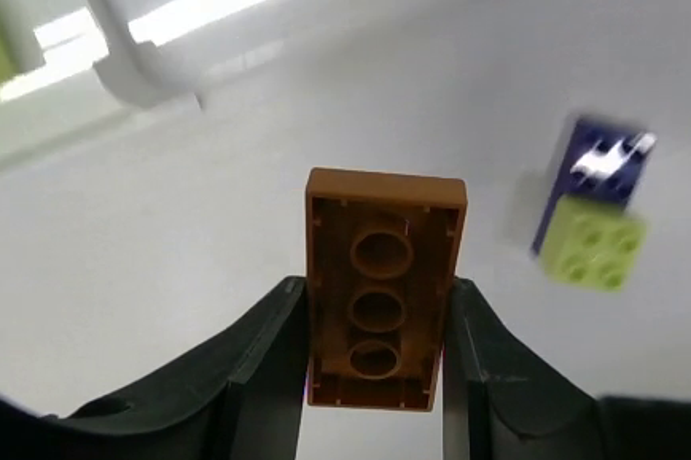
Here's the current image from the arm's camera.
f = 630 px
Input: Which image half, left or right, should the arm drop a lid in so it shares a side with the lime green lego @ (594, 239)?
Output: right
Input: Going by the picture, should the purple lego @ (605, 153) be shifted left or right to make it less off-centre?
Output: left
Input: If someone looks at this photo as it is, which side, right or left, should they search for the lime green lego @ (594, 239)?
Output: right
